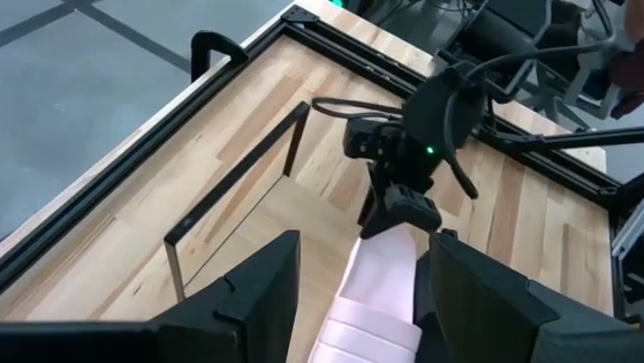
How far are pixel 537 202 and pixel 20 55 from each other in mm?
2051

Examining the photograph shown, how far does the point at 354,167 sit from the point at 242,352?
1.804 feet

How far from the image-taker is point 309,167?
583 mm

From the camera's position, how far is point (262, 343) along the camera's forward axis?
2.83 inches

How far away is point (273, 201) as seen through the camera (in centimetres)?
48.3

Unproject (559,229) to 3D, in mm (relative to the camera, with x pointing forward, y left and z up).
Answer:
(640, -421, -86)

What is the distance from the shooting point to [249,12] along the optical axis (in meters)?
2.212

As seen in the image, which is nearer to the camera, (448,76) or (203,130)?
(448,76)

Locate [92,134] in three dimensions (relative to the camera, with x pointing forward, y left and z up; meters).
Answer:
(1.522, 0.918, 0.189)

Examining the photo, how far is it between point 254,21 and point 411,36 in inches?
37.93

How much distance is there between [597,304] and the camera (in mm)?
569

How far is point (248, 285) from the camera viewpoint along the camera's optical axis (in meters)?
0.073

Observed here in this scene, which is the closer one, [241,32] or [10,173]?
[10,173]

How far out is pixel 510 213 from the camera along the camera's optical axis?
2.076ft

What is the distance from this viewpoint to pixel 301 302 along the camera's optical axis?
415 millimetres

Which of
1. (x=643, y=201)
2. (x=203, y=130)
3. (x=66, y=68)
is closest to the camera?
(x=203, y=130)

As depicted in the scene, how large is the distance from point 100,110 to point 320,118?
133.5cm

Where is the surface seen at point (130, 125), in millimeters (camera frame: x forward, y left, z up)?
(1587, 799, 236)

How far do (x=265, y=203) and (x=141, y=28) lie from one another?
6.103ft

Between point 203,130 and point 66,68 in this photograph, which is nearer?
point 203,130

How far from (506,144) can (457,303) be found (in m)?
0.712

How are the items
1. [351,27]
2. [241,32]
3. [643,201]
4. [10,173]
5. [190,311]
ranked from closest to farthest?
[190,311], [643,201], [351,27], [10,173], [241,32]

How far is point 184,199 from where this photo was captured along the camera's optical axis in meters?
0.502
